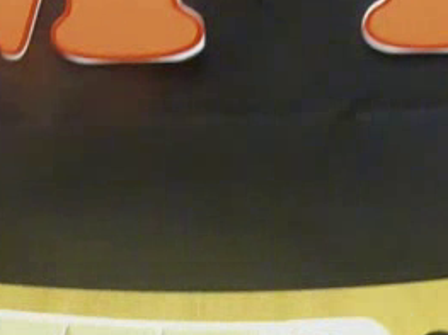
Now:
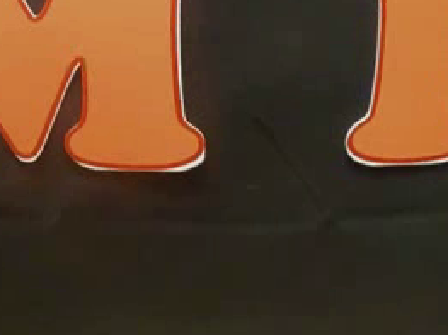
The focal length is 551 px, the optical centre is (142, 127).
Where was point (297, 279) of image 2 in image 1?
[313, 178]
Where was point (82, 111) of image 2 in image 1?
[67, 0]
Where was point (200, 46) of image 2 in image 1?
out of view
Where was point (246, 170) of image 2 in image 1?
[252, 57]
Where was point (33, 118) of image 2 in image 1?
[15, 11]
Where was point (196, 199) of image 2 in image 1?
[200, 89]
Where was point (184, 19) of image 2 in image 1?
out of view
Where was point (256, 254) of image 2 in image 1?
[267, 151]
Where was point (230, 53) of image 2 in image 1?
out of view
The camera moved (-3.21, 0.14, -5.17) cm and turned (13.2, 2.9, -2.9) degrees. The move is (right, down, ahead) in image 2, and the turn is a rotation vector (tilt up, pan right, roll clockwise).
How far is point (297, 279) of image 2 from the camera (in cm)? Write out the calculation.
Match in image 1: (313, 178)
Lens distortion: too large to triangulate
Estimated depth ≈ 62.7 cm
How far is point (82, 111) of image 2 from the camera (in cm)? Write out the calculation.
Match in image 1: (67, 0)
Lens distortion: too large to triangulate
Estimated depth ≈ 60.7 cm
